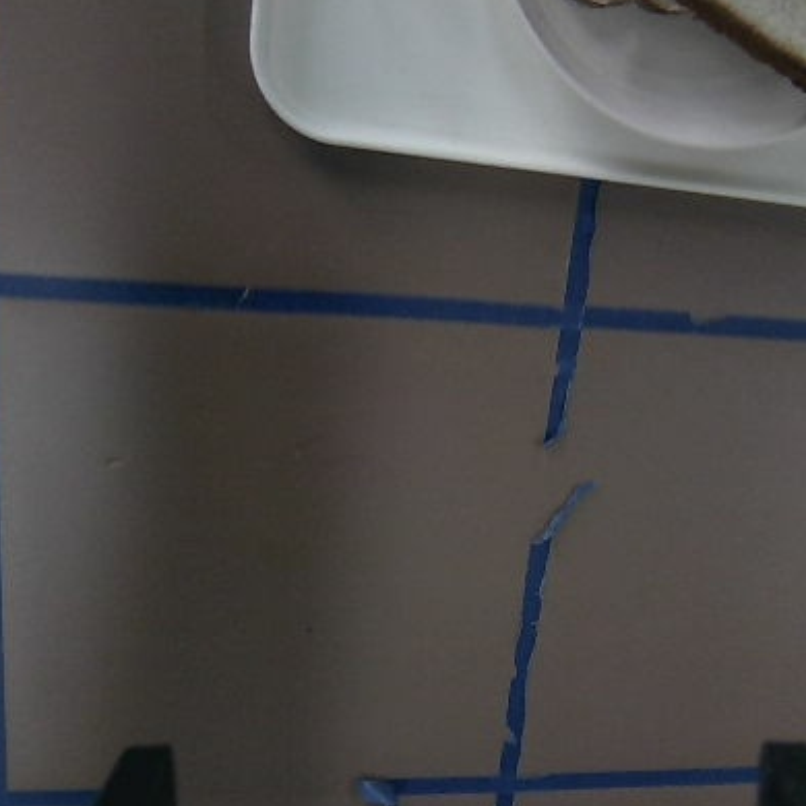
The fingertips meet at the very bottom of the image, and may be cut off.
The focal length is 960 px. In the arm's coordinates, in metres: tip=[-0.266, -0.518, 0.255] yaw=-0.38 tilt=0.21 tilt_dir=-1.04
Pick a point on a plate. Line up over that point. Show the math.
Plate: pixel (656, 71)
Where the gripper would land: (313, 419)
Error right in the picture: about 0.145 m
Error up in the picture: about 0.139 m
Picture right, in the arm's axes = (cos(yaw), sin(yaw)) = (cos(-0.38), sin(-0.38)) = (0.929, -0.371)
Picture up, in the arm's axes = (-sin(yaw), cos(yaw)) = (0.371, 0.929)
Move = error right * picture right + error up * picture up = 0.145 * (0.929, -0.371) + 0.139 * (0.371, 0.929) = (0.186, 0.075) m
New position = tip + move = (-0.266, -0.518) + (0.186, 0.075) = (-0.080, -0.443) m
Distance to move = sqrt(0.186^2 + 0.075^2) = 0.201 m
Already lined up (within 0.02 m)? 0.201 >= 0.02, so no
